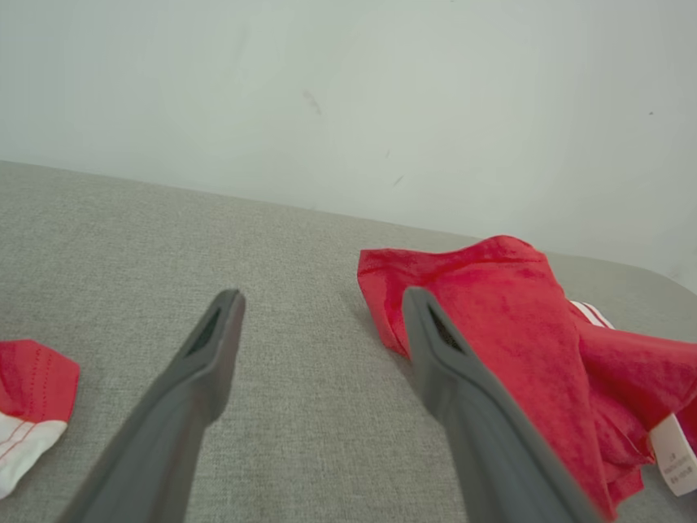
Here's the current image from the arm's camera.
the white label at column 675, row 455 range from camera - 213 mm
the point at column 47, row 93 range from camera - 439 mm
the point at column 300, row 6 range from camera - 455 mm
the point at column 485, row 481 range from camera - 63 mm
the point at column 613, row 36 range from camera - 567 mm
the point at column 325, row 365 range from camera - 231 mm
